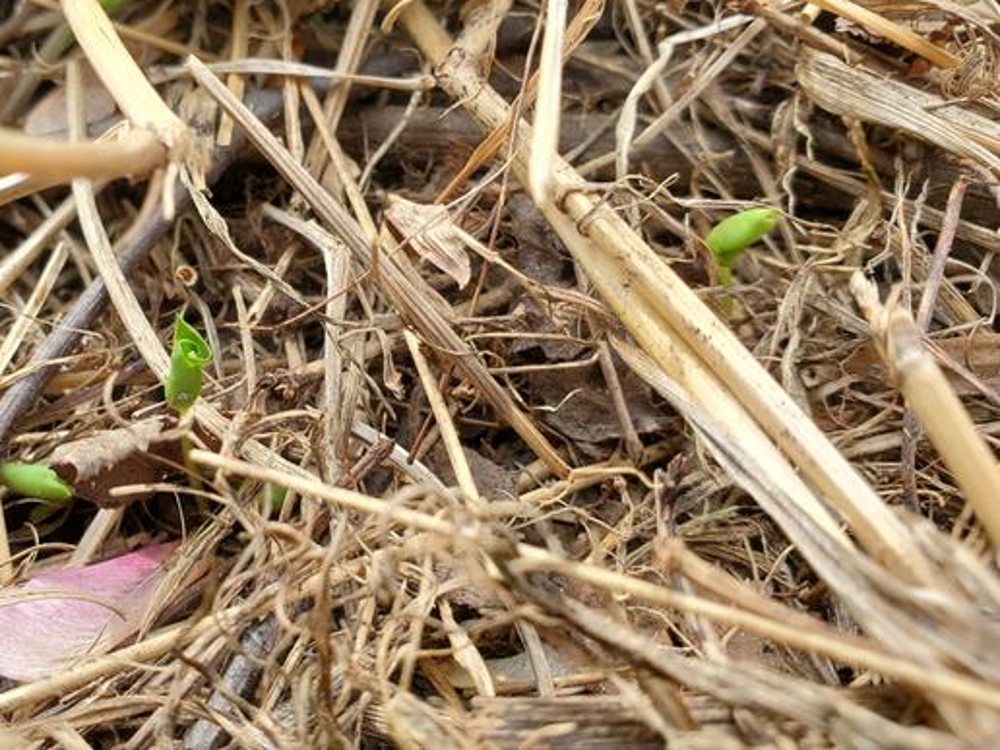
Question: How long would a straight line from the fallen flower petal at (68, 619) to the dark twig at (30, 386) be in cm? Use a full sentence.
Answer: The fallen flower petal at (68, 619) and the dark twig at (30, 386) are 2.4 centimetres apart.

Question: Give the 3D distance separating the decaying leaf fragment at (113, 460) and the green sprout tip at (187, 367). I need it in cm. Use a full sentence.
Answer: The Euclidean distance from the decaying leaf fragment at (113, 460) to the green sprout tip at (187, 367) measures 1.2 centimetres.

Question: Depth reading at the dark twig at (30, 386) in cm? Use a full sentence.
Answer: Judging by eye, the dark twig at (30, 386) is 18.2 centimetres from the camera.

